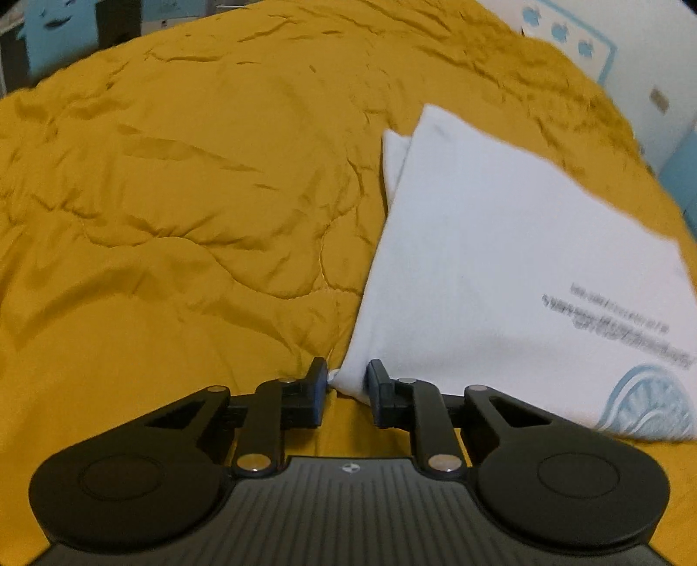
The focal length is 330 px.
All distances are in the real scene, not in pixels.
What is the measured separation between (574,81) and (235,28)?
1204 mm

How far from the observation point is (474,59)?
75.6 centimetres

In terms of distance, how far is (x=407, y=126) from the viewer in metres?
0.335

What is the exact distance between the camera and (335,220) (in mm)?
229

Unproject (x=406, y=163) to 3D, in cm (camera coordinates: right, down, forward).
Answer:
(4.8, -10.6, 25.1)

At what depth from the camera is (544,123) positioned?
51.5cm

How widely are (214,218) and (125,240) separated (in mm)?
63

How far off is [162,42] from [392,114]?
1.497 feet

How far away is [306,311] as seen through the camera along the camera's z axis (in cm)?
17.8

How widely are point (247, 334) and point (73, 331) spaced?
0.102m

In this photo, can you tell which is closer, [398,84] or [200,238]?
[200,238]

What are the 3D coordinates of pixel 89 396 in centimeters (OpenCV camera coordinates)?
(-12.0, 4.8, 10.8)

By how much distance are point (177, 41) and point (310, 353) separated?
1.979ft

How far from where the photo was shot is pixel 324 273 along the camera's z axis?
0.200 metres

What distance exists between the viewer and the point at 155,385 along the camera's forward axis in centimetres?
12.4

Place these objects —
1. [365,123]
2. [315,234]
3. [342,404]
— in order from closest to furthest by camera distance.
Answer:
[342,404] < [315,234] < [365,123]

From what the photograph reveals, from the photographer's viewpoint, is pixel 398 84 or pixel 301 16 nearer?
pixel 398 84

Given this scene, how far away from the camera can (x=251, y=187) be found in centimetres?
22.3

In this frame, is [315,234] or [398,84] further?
[398,84]

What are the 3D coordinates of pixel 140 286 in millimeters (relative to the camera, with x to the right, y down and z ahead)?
(-119, -3, 159)

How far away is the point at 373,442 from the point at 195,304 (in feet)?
0.379

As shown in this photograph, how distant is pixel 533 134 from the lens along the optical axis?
18.17 inches

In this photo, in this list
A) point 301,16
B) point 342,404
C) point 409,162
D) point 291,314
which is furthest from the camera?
point 301,16
